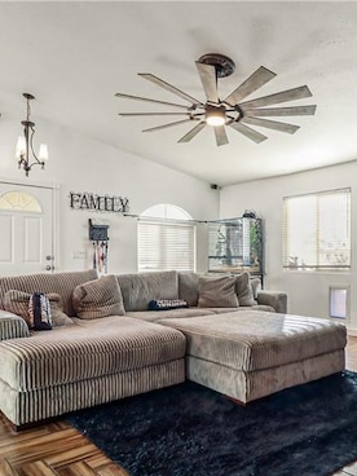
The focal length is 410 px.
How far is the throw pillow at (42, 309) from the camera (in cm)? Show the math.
Opposite edges: (38, 292), (42, 330)
Actual size ≈ 30.6 cm
Size in the image = √((42 − 38)² + (330 − 292)²) = 38 px
Depth = focal length × actual size / size in the image = 410 × 30.6 / 38 = 330.2 cm
